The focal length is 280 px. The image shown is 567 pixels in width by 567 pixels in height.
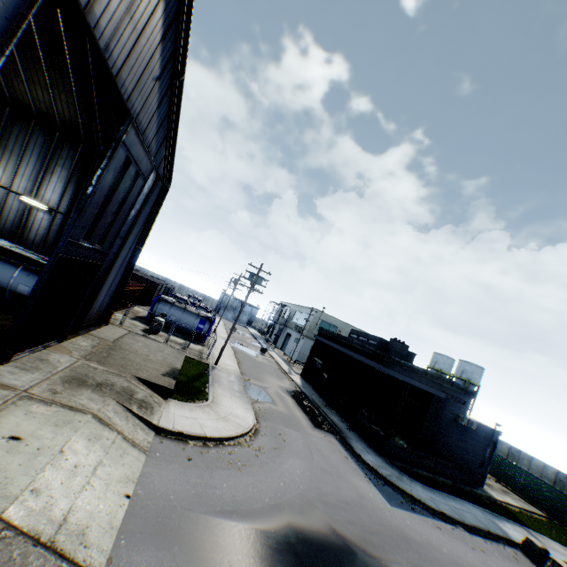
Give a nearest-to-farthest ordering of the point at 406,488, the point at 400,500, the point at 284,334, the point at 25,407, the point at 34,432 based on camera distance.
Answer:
the point at 34,432, the point at 25,407, the point at 400,500, the point at 406,488, the point at 284,334

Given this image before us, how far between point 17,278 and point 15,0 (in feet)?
50.3

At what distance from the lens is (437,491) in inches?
727

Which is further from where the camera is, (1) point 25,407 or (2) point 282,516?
(2) point 282,516

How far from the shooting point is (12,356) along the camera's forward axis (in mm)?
10625

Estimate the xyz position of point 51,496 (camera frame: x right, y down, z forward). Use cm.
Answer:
(-526, 484, 644)

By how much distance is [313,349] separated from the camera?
38250 millimetres

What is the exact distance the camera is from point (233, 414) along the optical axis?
1627 centimetres

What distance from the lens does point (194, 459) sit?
11.0 metres

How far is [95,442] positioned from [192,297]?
4832 centimetres

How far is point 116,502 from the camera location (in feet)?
24.7

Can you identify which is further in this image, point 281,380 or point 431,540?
point 281,380

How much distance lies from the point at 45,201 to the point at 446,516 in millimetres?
30888

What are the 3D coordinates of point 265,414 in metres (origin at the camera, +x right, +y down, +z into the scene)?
(-1.22, 8.81, 19.11)

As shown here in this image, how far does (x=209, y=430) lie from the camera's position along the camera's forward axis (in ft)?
43.5

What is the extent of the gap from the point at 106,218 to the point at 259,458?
43.4 ft

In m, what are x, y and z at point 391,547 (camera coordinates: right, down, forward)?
(4.17, 10.21, 10.98)

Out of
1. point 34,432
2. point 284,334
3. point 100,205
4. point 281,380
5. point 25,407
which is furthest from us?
point 284,334

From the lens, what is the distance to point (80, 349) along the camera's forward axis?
1448cm

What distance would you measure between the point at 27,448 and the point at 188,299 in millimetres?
37560

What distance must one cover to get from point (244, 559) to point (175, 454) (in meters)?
4.48

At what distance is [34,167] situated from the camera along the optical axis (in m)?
18.3

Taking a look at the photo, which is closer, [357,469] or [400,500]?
[400,500]
